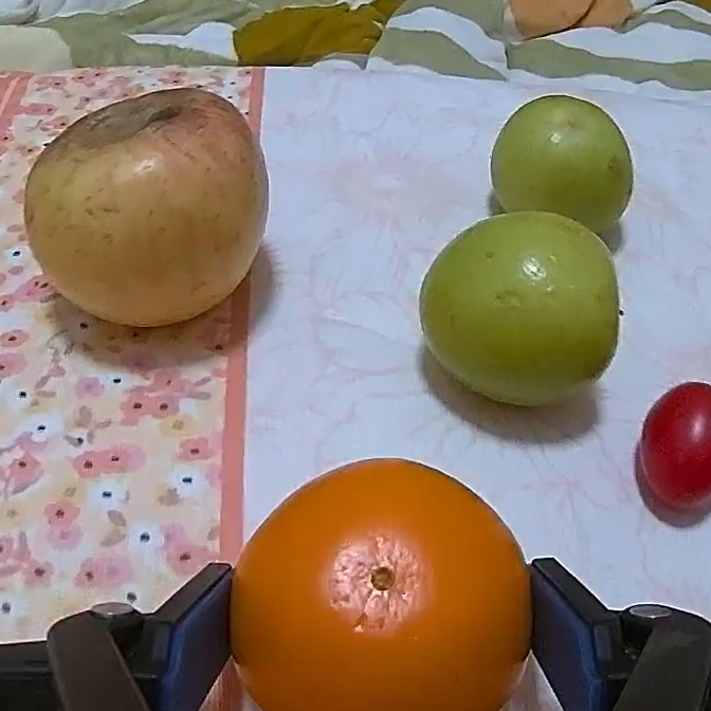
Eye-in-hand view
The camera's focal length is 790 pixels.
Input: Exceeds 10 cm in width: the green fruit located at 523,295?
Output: no
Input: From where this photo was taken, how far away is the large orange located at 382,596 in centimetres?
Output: 12.5 cm
